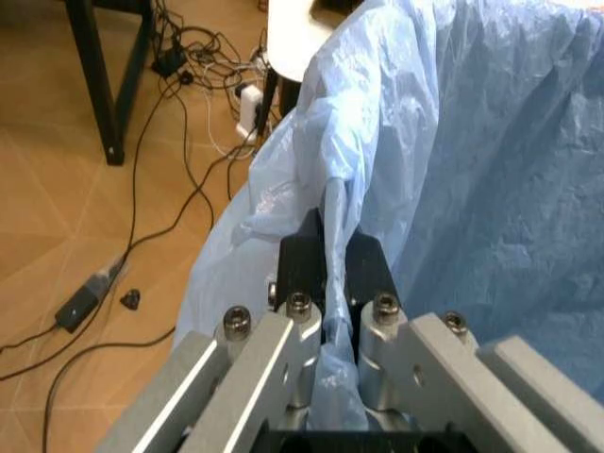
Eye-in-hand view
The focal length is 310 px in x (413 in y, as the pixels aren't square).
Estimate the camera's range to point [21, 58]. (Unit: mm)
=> Roughly 1315 mm.
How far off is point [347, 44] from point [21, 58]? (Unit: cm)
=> Roughly 178.4 cm.
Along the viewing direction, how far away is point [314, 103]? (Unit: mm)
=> Roughly 121 mm.
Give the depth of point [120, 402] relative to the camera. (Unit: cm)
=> Roughly 78.2 cm.
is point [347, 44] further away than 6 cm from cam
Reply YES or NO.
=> YES.
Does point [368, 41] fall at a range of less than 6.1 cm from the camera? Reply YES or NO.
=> NO.
